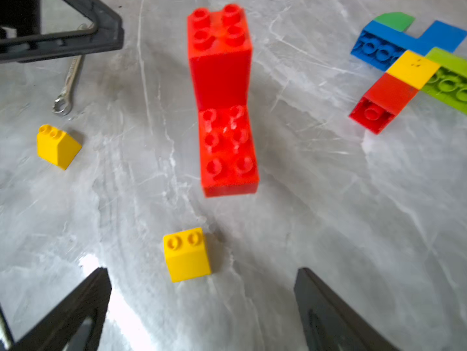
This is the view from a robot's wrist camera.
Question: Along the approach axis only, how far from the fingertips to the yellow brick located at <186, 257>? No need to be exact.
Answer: 6cm.

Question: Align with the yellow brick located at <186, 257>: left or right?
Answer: Left, I think.

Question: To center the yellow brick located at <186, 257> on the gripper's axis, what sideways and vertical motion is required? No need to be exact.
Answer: Move the gripper 1cm to the left and 5cm down.

